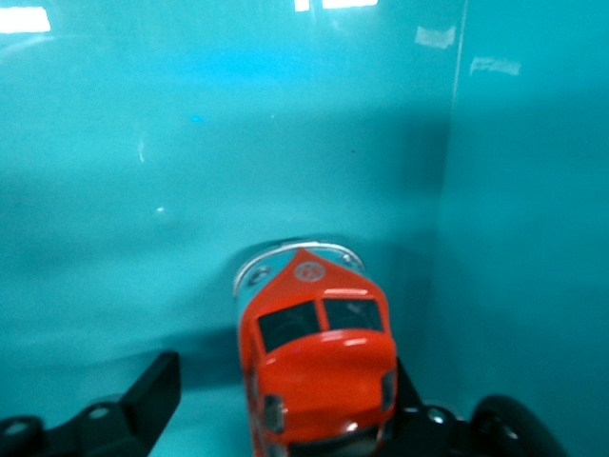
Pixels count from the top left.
Is the blue box at pixel 237,142 located more distant from the camera compared to the orange-red bus at pixel 319,353? Answer: yes
Where along the depth axis is pixel 469,326, counting from the camera? Roughly is fine. Answer: Looks like 15 centimeters.
In this photo, does pixel 514,255 lie less than 7.7 centimeters from the point the shot was taken from? Answer: no
Camera-to-pixel 482,288 range? Roughly is fine. Answer: That's 14 centimeters.
What is the depth value of pixel 592,205? Roughly is fine. Answer: 10 centimeters or so.
